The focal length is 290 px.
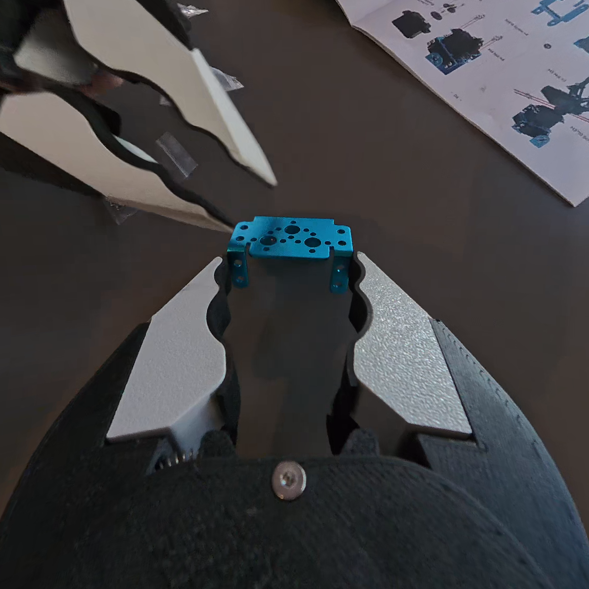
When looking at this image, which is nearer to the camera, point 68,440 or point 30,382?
point 68,440

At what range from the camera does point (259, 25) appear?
22.4 centimetres

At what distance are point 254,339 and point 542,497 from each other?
0.125 metres

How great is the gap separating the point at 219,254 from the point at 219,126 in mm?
72

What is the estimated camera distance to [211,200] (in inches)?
7.18

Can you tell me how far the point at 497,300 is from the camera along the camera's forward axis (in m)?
0.159

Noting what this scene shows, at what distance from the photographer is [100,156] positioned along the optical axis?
117 millimetres

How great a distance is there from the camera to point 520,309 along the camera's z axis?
15.6cm

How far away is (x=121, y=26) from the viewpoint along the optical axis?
99 millimetres

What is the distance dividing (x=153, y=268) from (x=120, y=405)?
0.121 m

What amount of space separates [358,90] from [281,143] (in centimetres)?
7.2

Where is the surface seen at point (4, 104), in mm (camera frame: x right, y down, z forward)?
(-107, -71, 102)

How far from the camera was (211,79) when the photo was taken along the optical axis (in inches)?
4.52

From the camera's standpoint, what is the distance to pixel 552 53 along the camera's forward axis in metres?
0.202

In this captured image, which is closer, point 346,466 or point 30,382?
point 346,466

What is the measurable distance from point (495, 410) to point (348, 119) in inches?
7.78

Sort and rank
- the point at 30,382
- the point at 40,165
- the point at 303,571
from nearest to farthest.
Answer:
the point at 303,571
the point at 40,165
the point at 30,382

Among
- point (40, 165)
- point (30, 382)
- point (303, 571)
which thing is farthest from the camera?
point (30, 382)

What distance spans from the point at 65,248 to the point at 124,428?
0.167 m

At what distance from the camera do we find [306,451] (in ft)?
0.471

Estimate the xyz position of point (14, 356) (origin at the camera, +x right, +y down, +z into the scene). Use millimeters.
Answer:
(-157, 34, 162)

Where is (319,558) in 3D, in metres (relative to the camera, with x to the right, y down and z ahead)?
(0.004, 0.038, 0.044)

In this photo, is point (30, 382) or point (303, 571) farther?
point (30, 382)
